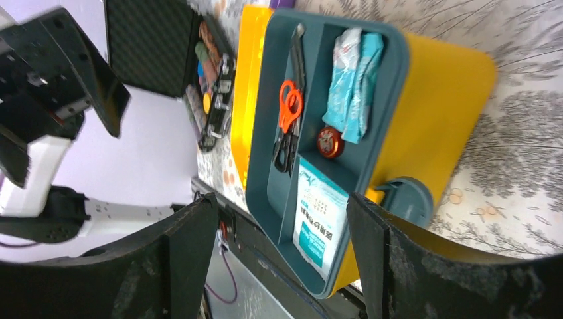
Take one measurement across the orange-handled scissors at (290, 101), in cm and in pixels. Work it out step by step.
Real span ≈ 4.4 cm
Edge pixels: (290, 128), (291, 80)
Span in the image = √((291 - 290)² + (128 - 80)²) = 48 px
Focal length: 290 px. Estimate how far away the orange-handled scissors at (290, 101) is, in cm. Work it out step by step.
Depth = focal length × real span / span in the image = 290 × 4.4 / 48 = 26.6 cm
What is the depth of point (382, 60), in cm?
19.5
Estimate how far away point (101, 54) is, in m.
0.836
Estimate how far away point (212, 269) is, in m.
0.936
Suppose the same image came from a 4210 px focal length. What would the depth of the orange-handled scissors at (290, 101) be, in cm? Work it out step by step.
Depth = focal length × real span / span in the image = 4210 × 4.4 / 48 = 385.9 cm
